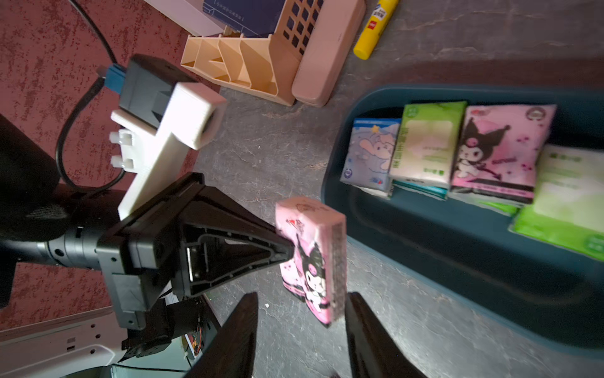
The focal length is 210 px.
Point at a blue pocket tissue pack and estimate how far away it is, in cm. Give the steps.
Location: (374, 131)
Endpoints: (348, 146), (392, 155)
Size in the image = √((392 - 348)² + (155 - 146)²) = 45 px
Physical size ≈ 4.7 cm
Distance from the camera = focal length · physical size / size in the image = 210 · 4.7 / 45 = 21.9 cm
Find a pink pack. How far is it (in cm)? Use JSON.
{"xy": [313, 274], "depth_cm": 13.7}
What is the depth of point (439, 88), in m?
0.20
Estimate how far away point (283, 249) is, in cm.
15.8
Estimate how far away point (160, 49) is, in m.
0.51
